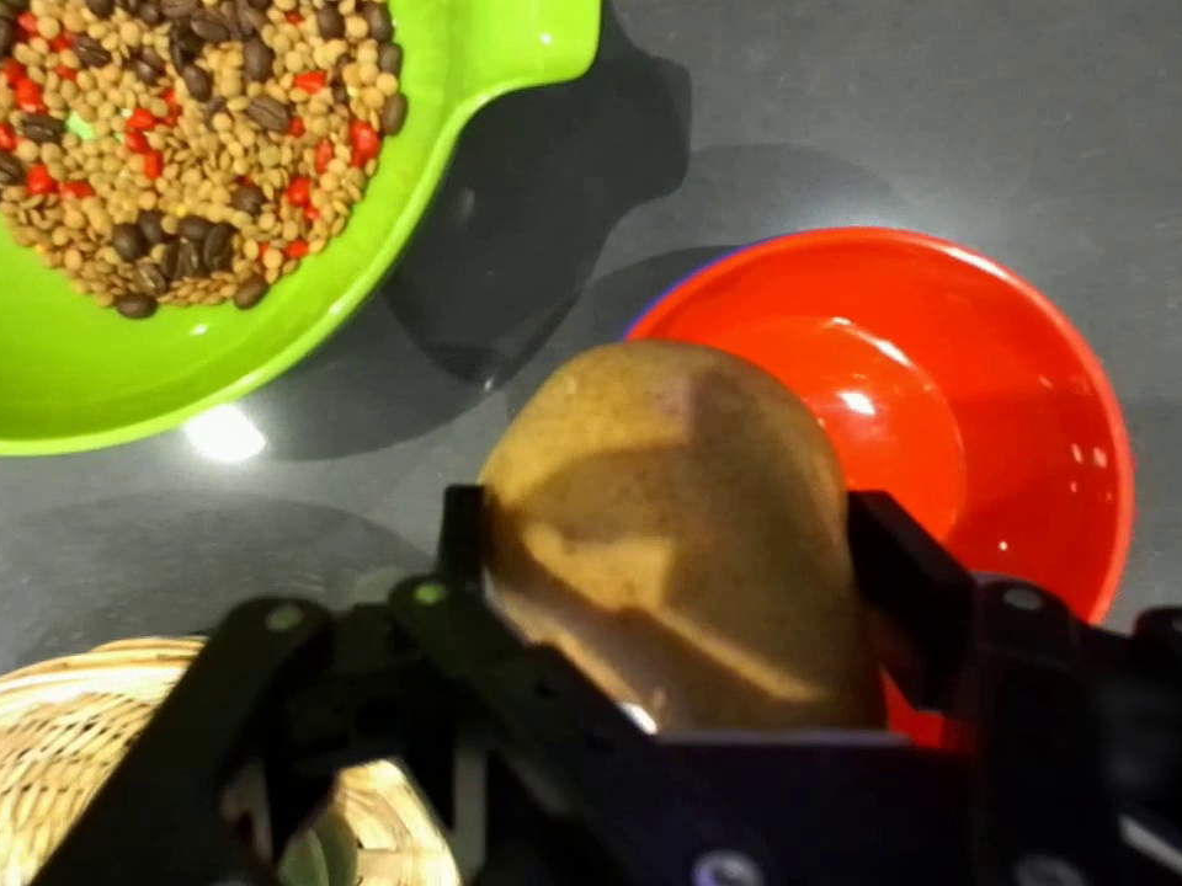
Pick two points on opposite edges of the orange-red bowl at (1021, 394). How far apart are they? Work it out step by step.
Physical size ≈ 11.8 cm
Edges: (739, 251), (1135, 516)
Size in pixels = √((1135 - 739)² + (516 - 251)²) = 476 px
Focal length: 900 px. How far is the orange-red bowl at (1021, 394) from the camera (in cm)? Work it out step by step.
Depth = focal length × physical size / size in pixels = 900 × 11.8 / 476 = 22.3 cm
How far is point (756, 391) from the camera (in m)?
0.158
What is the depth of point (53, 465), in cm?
27.3
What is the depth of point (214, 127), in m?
0.244
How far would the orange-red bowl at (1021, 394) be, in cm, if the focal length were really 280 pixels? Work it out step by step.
Depth = focal length × physical size / size in pixels = 280 × 11.8 / 476 = 6.9 cm
